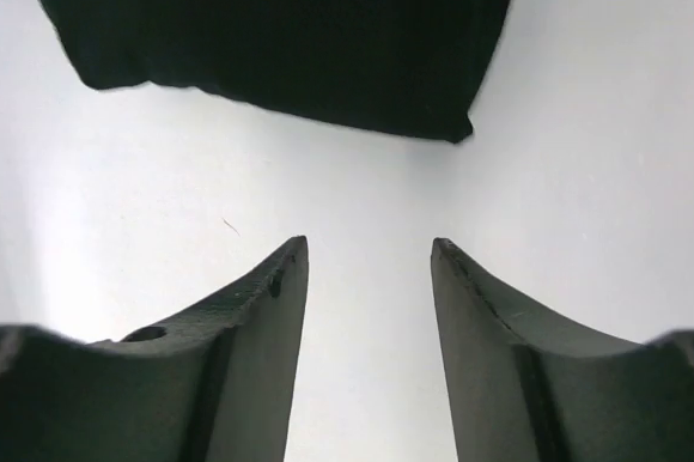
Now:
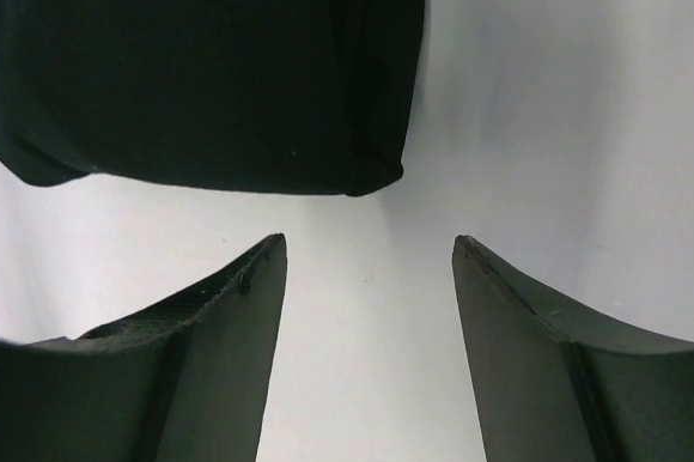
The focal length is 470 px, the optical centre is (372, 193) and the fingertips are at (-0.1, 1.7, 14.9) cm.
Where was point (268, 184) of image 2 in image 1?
[385, 126]
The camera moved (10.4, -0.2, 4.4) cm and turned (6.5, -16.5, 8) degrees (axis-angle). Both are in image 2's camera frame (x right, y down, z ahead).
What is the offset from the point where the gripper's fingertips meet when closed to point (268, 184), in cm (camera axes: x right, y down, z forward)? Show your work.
In image 1: (385, 126)
Lens distortion: small
With the camera's turn undone = (385, 126) rotated by (-6.5, 16.5, -8) degrees = (518, 167)
Disparity in x = 518 - 268 = 250 px
Pixels from centre = 518 - 372 = 146 px
Depth = (focal length * move right - pixels from centre * move ahead) / disparity = (470 * 10.4 - 146 * 4.4) / 250 = (4888 - 642.4) / 250 = 4245.6 / 250 = 17.0 cm
Right of the camera = (x - centre x) * depth / focal length = (268 - 372) * 17.0 / 470 = -3.8 cm
Down from the camera = (y - centre y) * depth / focal length = (184 - 193) * 17.0 / 470 = -0.3 cm
From the fingertips = (right, down, depth) - fingertips = (-3.8, -0.3, 17.0) - (-0.1, 1.7, 14.9) = (-3.7, -2.0, 2.1) cm
Would the fingertips close on that exact spot? no
